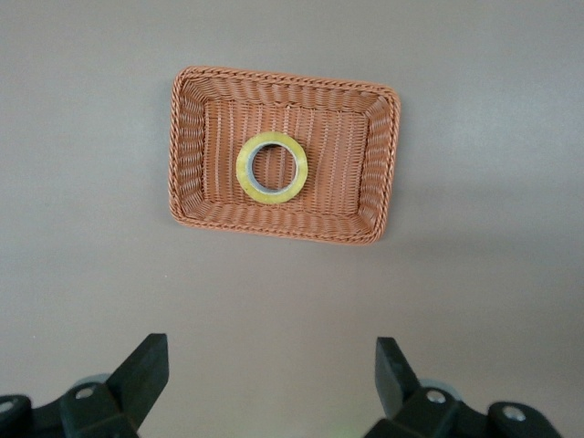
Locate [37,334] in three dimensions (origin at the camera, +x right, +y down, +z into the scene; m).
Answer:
(-0.501, 0.217, 0.683)

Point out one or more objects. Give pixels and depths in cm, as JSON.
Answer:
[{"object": "basket", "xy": [283, 78], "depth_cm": 53.6}, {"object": "tape", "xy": [245, 170], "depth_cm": 56.1}]

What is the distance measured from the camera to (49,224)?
0.644 metres

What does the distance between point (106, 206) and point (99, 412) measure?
61.3 centimetres

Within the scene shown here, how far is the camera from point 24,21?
58.5 centimetres

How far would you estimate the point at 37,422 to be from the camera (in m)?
0.101

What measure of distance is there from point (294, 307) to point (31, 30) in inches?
25.67

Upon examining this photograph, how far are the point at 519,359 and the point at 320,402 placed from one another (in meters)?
0.381

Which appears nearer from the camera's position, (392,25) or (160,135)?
(392,25)

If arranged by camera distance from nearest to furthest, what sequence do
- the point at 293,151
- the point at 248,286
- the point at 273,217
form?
the point at 293,151, the point at 273,217, the point at 248,286

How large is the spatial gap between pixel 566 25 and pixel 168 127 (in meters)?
0.662

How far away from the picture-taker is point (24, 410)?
0.100 meters

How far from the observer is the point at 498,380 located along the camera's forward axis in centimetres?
65.9

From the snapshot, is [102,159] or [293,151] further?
[102,159]

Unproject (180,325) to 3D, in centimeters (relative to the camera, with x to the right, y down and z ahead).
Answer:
(-21.7, 19.4, 66.8)

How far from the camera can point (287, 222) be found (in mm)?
599

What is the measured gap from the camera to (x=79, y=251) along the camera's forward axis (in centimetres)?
65.1

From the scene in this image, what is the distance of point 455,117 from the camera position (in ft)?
1.912
